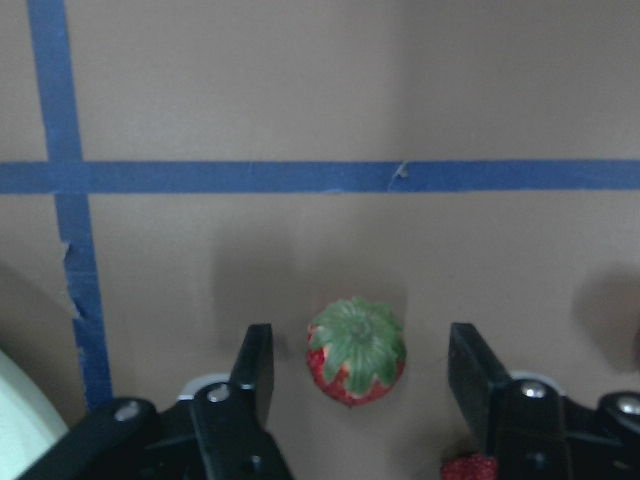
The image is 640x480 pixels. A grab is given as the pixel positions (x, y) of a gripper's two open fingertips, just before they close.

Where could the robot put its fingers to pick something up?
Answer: [[297, 264], [395, 413]]

